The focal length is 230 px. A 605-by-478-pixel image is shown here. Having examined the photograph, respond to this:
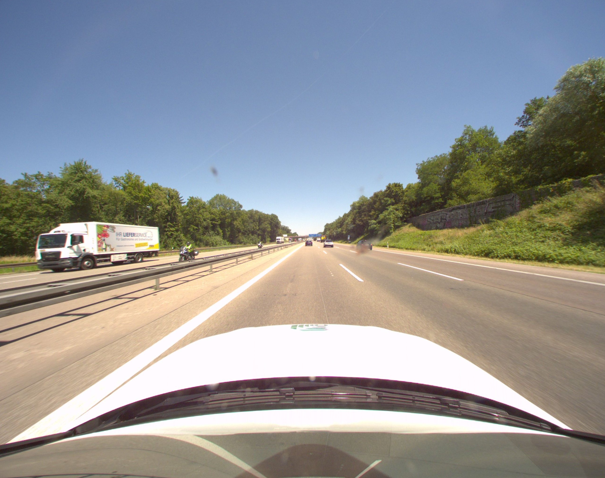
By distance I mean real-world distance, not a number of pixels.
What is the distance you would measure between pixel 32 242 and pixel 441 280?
60616 mm

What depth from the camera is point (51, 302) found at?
13.4ft

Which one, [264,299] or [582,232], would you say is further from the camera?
[582,232]

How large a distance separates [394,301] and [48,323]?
284 inches

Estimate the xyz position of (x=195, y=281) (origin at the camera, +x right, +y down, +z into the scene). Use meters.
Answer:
(-4.12, 1.61, 8.92)

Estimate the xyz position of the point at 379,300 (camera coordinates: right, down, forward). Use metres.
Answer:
(1.89, 1.49, 5.56)

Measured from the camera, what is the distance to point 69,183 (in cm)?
3933

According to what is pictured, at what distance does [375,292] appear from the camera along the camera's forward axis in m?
6.43

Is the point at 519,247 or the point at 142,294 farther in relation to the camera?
the point at 519,247

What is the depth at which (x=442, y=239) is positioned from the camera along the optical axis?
1163 inches

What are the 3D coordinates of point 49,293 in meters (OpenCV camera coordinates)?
(-4.37, 0.93, 4.03)

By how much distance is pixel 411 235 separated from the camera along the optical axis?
1578 inches

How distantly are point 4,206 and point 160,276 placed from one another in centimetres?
5849

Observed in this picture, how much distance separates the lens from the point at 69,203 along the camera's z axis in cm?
3846

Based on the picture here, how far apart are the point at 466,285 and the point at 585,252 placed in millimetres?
11505

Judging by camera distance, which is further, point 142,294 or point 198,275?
point 198,275

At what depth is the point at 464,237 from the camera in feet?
76.8

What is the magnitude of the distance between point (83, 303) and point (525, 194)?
108 feet

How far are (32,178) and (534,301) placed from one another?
6355 centimetres

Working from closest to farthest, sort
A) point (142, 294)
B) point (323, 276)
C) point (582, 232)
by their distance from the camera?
point (142, 294)
point (323, 276)
point (582, 232)

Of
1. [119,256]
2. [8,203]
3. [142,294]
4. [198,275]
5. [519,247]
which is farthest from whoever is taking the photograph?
[8,203]

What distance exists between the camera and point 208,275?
1014 cm

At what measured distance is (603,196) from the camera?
15.7m
